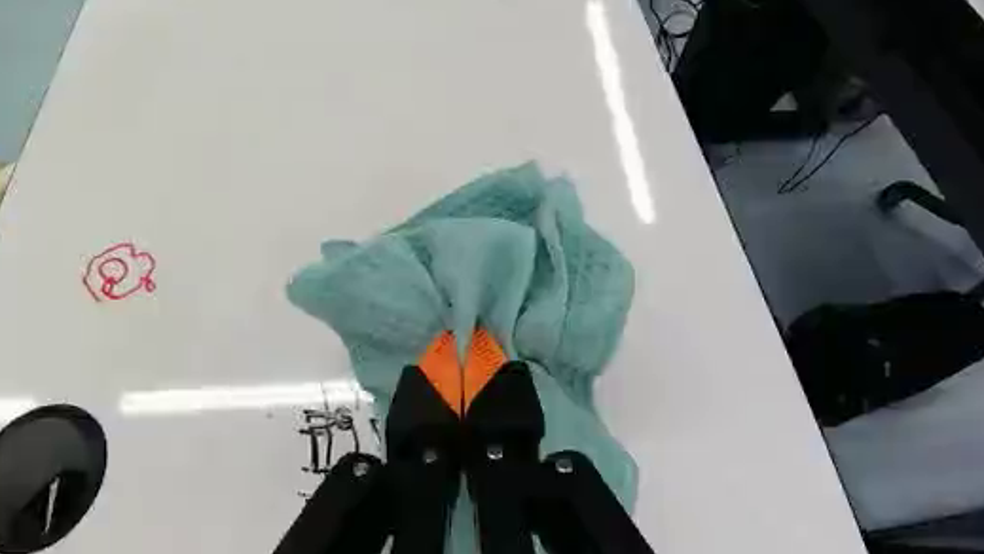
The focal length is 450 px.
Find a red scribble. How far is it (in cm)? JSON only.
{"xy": [120, 272], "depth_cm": 34.5}
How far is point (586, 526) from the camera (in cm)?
10.7
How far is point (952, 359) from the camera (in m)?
0.90
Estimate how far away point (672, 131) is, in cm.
40.1
